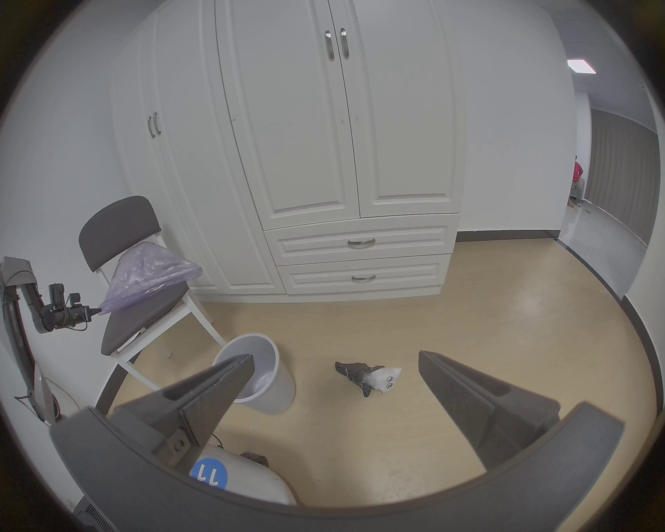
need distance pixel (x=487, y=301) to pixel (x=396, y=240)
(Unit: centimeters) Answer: It comes to 63.2 centimeters.
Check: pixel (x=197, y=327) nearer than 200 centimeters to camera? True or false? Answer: True
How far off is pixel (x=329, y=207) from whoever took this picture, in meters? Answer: Roughly 0.641 meters.
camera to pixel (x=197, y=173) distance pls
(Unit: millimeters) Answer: Its depth is about 576 millimeters.
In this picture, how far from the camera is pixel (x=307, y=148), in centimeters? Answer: The depth is 52.5 centimeters.
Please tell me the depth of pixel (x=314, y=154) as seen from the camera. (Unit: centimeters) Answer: It's roughly 53.6 centimeters from the lens.
